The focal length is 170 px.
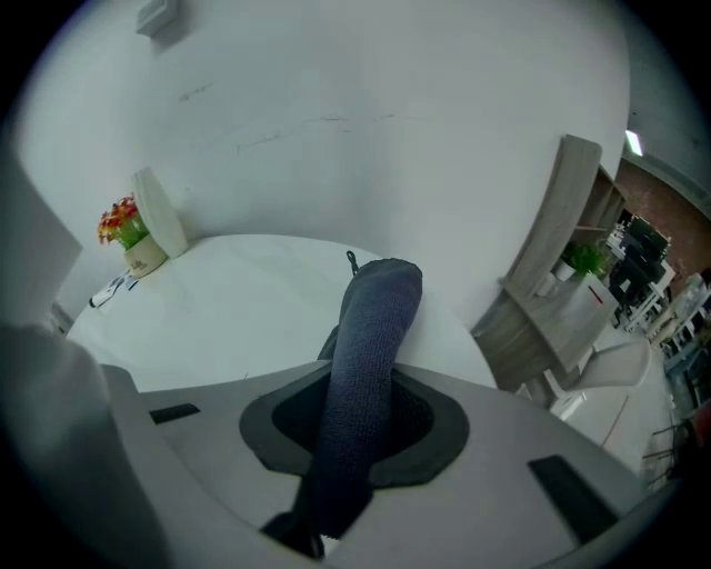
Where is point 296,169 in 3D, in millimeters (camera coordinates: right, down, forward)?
(-120, -216, 280)

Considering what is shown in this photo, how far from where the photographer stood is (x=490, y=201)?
36.5 centimetres

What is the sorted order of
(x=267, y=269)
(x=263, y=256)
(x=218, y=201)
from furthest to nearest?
1. (x=218, y=201)
2. (x=263, y=256)
3. (x=267, y=269)

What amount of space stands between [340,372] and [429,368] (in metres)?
0.072

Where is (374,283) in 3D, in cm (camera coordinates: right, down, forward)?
(1.1, 0.2, 11.0)

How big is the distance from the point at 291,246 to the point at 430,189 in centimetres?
32.2

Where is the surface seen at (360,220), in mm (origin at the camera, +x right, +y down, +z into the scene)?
(6, -138, 371)

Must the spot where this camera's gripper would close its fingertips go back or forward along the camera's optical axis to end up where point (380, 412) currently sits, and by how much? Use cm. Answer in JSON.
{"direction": "back", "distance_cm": 3.5}

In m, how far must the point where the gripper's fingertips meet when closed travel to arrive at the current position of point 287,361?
0.053

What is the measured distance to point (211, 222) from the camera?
1.018ft

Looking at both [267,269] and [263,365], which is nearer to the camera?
[263,365]

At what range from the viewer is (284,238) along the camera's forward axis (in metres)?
0.272

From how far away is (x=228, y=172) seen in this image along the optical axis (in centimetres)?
25.3

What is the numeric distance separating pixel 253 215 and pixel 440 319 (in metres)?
0.398

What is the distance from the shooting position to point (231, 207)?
0.300 metres

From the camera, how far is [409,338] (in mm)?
132

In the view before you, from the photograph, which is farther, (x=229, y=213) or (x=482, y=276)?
(x=482, y=276)

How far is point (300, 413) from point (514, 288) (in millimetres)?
851

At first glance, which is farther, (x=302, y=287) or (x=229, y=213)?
(x=229, y=213)

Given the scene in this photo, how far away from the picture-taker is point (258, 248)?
0.837 feet

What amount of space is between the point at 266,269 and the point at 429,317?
8.16 inches

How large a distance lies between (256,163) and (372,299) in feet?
1.151

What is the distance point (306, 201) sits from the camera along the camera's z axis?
32.6cm

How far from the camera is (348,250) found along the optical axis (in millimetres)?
231

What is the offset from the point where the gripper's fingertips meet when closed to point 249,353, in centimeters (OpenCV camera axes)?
(-8.8, 1.1, 1.8)

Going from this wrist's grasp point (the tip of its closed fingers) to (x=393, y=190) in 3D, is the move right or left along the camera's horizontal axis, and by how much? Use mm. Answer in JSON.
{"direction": "right", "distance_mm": 84}

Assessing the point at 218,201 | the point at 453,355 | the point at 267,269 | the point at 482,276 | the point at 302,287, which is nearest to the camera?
the point at 453,355
